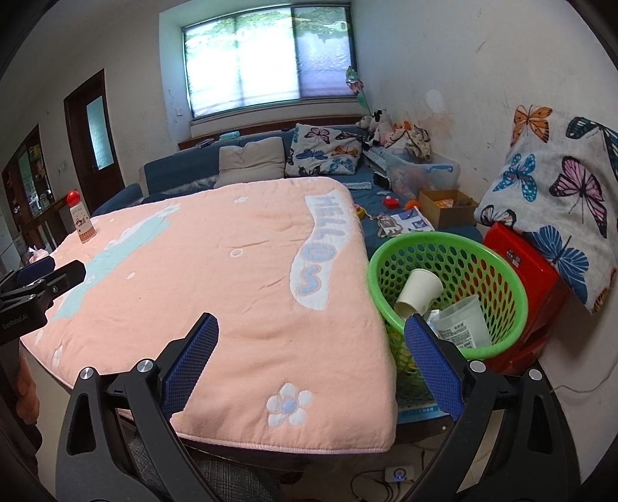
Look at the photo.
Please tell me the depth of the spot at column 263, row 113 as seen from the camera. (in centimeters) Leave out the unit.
237.6
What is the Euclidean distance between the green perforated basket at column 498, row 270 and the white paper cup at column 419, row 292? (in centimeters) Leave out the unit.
16.0
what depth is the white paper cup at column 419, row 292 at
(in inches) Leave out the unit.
14.9
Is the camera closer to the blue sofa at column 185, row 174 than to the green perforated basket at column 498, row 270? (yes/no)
no
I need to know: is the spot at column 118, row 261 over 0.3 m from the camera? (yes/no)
yes
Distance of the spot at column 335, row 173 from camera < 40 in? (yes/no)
no
